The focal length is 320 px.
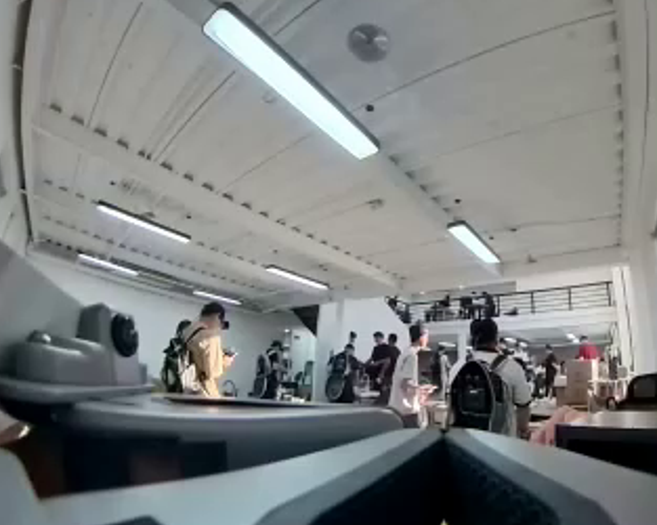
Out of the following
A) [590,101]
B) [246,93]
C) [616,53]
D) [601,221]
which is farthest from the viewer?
[601,221]

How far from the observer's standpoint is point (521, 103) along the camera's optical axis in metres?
1.720

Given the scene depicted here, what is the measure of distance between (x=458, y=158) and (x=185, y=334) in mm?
2700

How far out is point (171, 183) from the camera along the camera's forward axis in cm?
334.8

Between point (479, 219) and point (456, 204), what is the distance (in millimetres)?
422

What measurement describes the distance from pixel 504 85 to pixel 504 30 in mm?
393

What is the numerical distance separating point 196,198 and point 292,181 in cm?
112.1

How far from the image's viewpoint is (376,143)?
197.7cm

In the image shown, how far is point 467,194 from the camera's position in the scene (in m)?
2.855

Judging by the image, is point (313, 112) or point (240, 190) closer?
point (313, 112)

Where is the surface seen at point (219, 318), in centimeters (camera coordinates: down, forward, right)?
(45.4, 277.6, -93.0)

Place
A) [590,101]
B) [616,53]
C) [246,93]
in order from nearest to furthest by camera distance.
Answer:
[616,53]
[590,101]
[246,93]

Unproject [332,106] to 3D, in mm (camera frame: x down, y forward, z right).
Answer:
(-860, 1713, -14)

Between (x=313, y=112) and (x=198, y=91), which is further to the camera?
(x=198, y=91)

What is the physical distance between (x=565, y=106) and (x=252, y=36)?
6.336 feet

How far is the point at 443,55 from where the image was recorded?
159.6cm

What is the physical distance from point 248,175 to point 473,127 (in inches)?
84.62

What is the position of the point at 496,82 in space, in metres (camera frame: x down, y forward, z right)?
(-1.164, 1.643, 0.965)

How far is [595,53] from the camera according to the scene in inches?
46.97

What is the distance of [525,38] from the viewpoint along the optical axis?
131.2cm

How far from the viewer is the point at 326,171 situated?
2955 millimetres

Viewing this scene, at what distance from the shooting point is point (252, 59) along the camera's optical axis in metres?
1.503

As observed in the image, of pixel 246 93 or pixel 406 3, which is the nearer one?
pixel 406 3
